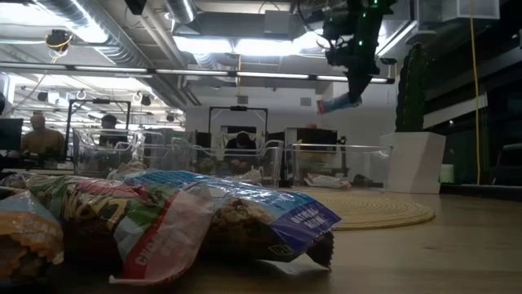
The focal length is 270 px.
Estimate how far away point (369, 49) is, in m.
0.60
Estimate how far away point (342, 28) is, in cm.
63.4
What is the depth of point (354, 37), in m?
0.61
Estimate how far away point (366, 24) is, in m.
0.59
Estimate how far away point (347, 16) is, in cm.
62.0
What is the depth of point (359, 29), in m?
0.60
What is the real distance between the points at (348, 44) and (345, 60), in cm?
8.6
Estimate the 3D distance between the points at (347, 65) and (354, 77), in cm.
7.9
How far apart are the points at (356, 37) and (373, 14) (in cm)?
5.4
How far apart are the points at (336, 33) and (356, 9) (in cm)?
6.6
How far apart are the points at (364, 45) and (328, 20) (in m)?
0.12
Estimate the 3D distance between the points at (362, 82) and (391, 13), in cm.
15.4
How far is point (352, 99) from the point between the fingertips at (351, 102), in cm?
1.2
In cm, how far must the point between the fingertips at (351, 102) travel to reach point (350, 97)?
1.5
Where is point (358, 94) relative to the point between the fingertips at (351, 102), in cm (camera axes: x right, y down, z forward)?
0.9, -1.6, -2.0
